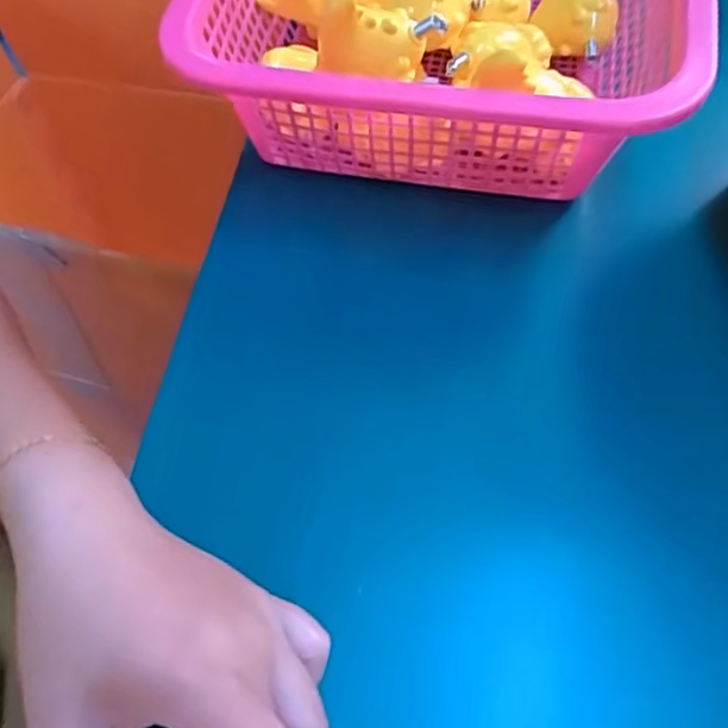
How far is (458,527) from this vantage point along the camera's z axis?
1.571ft

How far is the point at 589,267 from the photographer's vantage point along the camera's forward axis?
16.28 inches

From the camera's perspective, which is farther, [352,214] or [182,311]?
[182,311]

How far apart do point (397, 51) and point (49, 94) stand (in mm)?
701

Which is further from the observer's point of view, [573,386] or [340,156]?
[573,386]

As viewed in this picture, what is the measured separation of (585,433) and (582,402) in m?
0.020

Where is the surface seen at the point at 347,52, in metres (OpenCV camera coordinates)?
(-0.009, -0.158, 0.352)

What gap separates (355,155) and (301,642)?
0.247m

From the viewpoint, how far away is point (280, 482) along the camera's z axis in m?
0.500

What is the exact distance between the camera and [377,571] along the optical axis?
1.597 feet

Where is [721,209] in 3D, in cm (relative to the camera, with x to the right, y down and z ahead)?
(20.1, -8.7, 39.9)

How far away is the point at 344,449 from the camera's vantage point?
490mm

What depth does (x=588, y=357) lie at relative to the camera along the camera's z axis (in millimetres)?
432

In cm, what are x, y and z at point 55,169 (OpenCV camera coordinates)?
(-42.1, -26.5, 93.2)

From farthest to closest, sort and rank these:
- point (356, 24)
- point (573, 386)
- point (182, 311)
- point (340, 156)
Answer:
point (182, 311) → point (573, 386) → point (340, 156) → point (356, 24)

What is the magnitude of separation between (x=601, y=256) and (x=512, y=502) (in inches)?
6.67

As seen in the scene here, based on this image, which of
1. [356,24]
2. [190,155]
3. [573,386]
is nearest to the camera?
[356,24]

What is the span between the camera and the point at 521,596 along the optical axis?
18.12 inches

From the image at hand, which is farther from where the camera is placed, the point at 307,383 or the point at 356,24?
the point at 307,383

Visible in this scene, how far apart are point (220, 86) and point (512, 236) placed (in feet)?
0.606

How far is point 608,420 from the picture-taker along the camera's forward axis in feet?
1.441

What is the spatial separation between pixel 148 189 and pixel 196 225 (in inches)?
3.15

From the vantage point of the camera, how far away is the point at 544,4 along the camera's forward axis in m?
0.426
